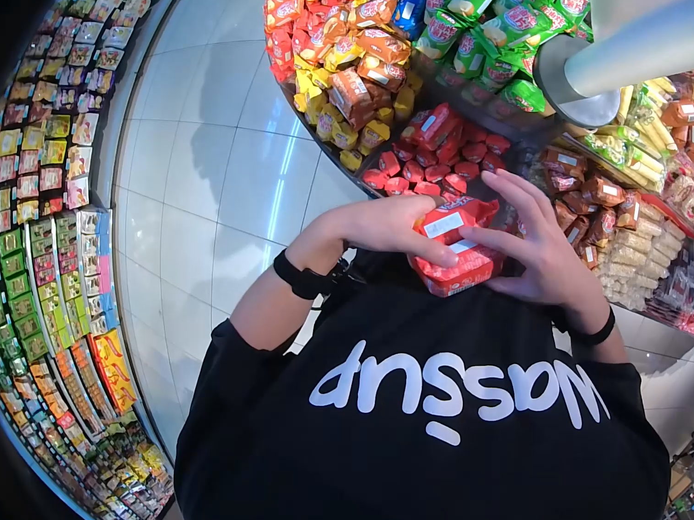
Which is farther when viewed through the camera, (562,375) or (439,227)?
(439,227)

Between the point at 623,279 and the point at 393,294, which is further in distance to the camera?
the point at 623,279

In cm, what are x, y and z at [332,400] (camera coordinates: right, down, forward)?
(-1.4, 10.4, 19.4)

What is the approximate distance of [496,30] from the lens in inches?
10.01

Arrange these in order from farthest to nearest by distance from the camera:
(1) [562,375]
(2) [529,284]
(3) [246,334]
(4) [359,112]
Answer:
(4) [359,112]
(3) [246,334]
(2) [529,284]
(1) [562,375]

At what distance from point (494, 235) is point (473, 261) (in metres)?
0.033

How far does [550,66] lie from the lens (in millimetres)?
273

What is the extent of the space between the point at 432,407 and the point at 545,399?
94mm

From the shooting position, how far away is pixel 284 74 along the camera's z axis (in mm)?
620

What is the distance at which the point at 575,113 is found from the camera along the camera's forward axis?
293 mm

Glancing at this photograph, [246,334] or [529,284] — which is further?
[246,334]

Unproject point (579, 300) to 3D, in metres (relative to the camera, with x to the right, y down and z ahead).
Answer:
(0.240, 0.044, 0.221)

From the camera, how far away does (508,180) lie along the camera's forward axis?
0.231 m

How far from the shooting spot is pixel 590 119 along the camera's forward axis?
11.33 inches

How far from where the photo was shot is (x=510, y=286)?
0.882ft

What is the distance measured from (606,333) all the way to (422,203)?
28.5 cm

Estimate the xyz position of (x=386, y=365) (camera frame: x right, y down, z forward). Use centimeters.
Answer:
(2.8, 8.2, 20.7)

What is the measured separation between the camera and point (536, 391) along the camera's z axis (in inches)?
6.49

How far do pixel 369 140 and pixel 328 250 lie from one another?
37.1 centimetres

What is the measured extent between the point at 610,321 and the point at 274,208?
4585 mm

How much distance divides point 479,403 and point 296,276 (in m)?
0.221

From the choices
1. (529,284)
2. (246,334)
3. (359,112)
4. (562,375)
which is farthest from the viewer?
(359,112)

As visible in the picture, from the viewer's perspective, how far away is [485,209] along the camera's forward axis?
0.270 m
